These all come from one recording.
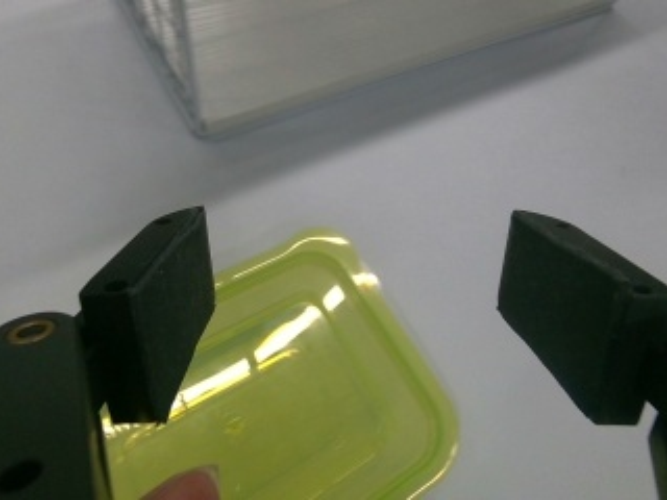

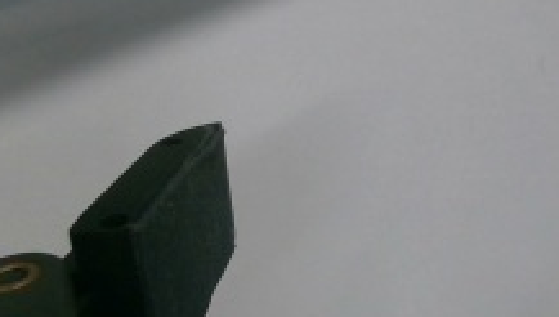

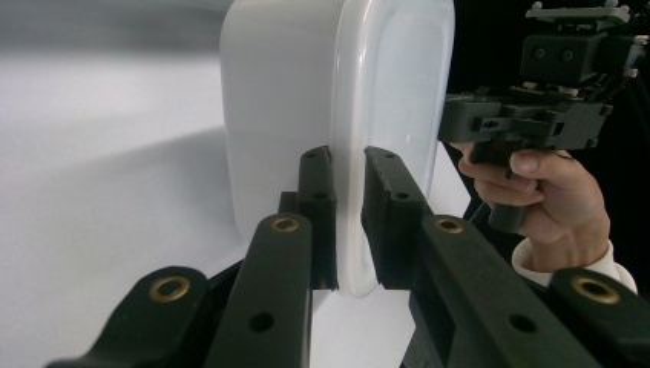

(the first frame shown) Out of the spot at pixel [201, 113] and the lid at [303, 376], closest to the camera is the lid at [303, 376].
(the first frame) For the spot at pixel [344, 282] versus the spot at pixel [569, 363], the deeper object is the spot at pixel [344, 282].
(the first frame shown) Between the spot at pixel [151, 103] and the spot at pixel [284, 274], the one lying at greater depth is the spot at pixel [151, 103].
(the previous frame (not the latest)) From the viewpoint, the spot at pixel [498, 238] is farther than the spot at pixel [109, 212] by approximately 13.6 cm.
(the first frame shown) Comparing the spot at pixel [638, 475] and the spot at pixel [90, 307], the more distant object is the spot at pixel [638, 475].
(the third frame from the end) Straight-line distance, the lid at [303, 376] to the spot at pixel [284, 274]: 5.5 cm.
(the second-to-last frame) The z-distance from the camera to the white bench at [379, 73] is 24.5 cm.
